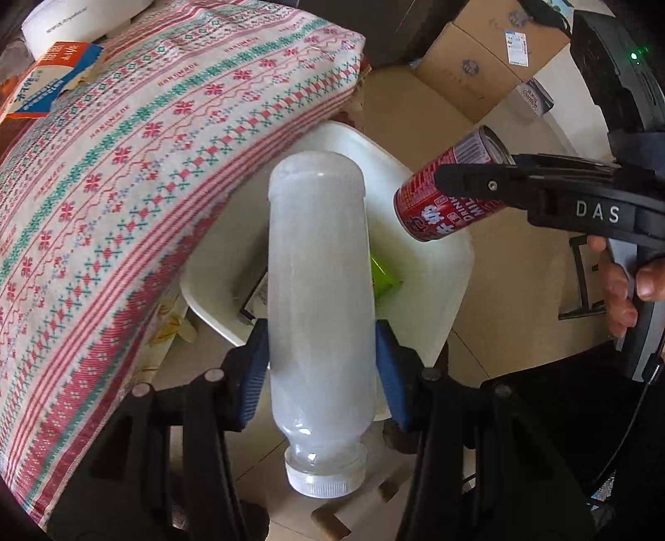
The camera is separated from the frosted plastic bottle seen at (318,300) by 3.8 inches.
The real-world distance between the frosted plastic bottle seen at (318,300) and the white bin seen at (432,316) is approximately 7.1 inches.
The distance between the lens and the white bin seen at (432,316) is 9.1 inches.
Measured from the camera, the green wrapper seen at (385,279) is 13.7 inches away.
